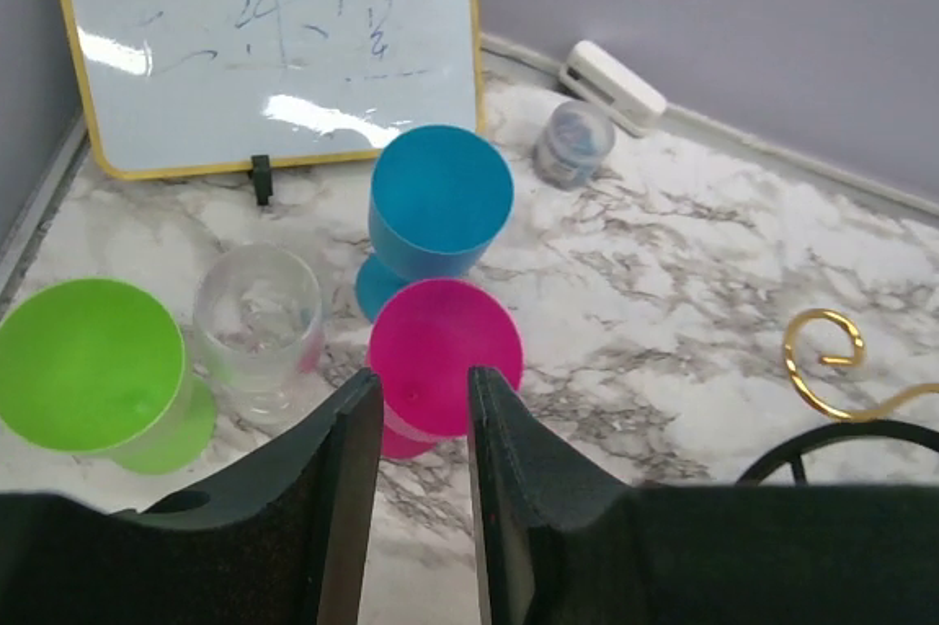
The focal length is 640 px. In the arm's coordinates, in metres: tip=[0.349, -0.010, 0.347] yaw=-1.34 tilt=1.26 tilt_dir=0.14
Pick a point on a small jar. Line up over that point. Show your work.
Small jar: at (575, 137)
Where the gripper would land: (325, 495)
Gap right in the image ~ 0.185 m
Gap up in the image ~ 0.284 m
Image right, in the arm's axes = (cos(yaw), sin(yaw)) = (cos(-1.34), sin(-1.34)) = (0.229, -0.973)
Image up, in the arm's axes = (-sin(yaw), cos(yaw)) = (0.973, 0.229)
Move = gap right * image right + gap up * image up = 0.185 * (0.229, -0.973) + 0.284 * (0.973, 0.229) = (0.319, -0.115) m
Target = tip + move = (0.349, -0.010) + (0.319, -0.115) = (0.668, -0.125) m
Length of the move = sqrt(0.319**2 + (-0.115)**2) = 0.339 m
Already lined up (within 0.02 m)? 0.339 >= 0.02, so no
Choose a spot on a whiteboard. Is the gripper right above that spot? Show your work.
Whiteboard: at (271, 15)
Where the gripper would land: (325, 495)
Gap right in the image ~ -0.066 m
Gap up in the image ~ 0.331 m
Image right, in the arm's axes = (cos(yaw), sin(yaw)) = (cos(-1.34), sin(-1.34)) = (0.229, -0.973)
Image up, in the arm's axes = (-sin(yaw), cos(yaw)) = (0.973, 0.229)
Move = gap right * image right + gap up * image up = -0.066 * (0.229, -0.973) + 0.331 * (0.973, 0.229) = (0.307, 0.140) m
Target = tip + move = (0.349, -0.010) + (0.307, 0.140) = (0.656, 0.130) m
Length of the move = sqrt(0.307**2 + 0.140**2) = 0.337 m
Lined up (within 0.02 m)? 0.337 >= 0.02, so no
